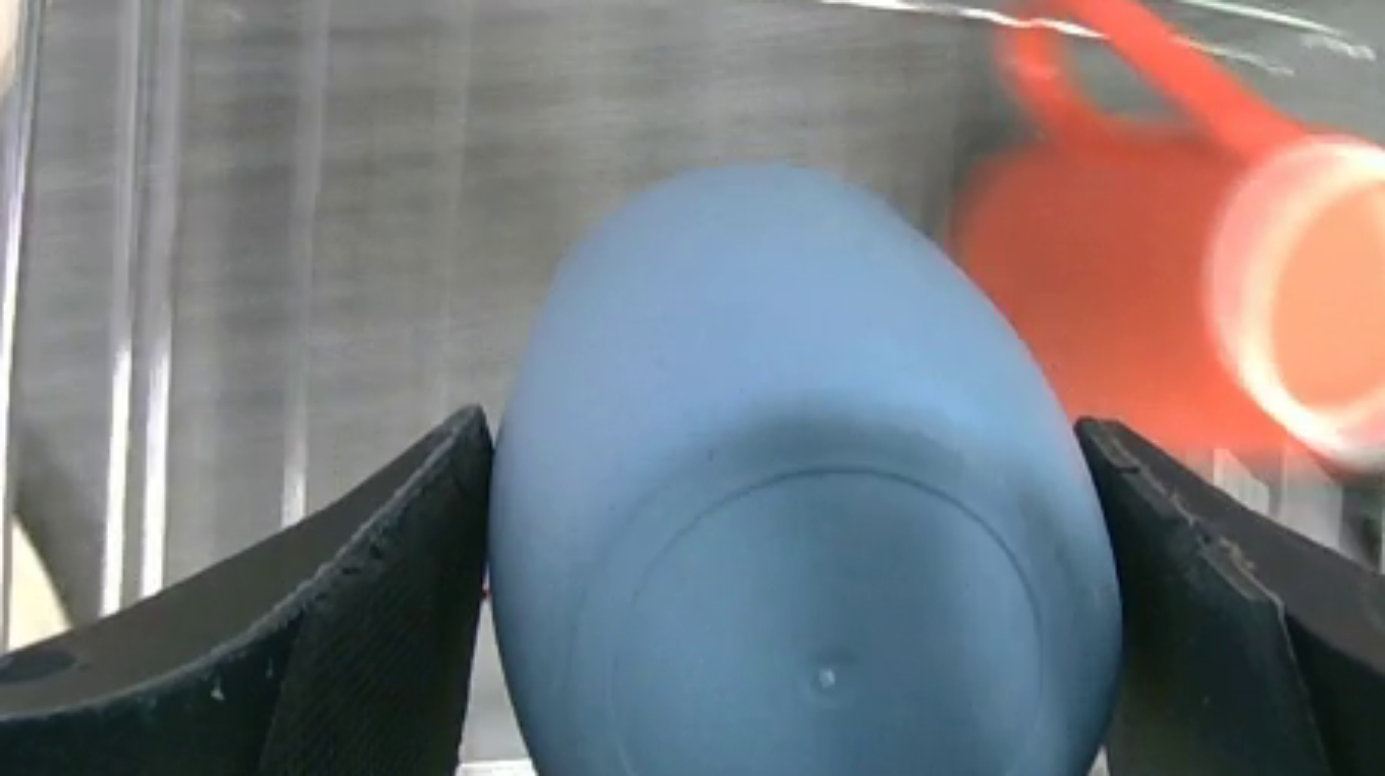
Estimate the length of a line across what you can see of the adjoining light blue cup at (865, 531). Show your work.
Real size ≈ 5.6 cm
Opposite edges: (498, 627), (1086, 474)
Size in pixels = √((1086 - 498)² + (627 - 474)²) = 608 px
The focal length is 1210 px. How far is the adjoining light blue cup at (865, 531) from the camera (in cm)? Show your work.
Distance = focal length × real size / size in pixels = 1210 × 5.6 / 608 = 11.1 cm
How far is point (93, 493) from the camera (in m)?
0.28
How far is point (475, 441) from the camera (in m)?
0.14
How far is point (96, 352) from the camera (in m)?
0.28
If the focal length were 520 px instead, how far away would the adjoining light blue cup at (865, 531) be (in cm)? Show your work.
Distance = focal length × real size / size in pixels = 520 × 5.6 / 608 = 4.8 cm
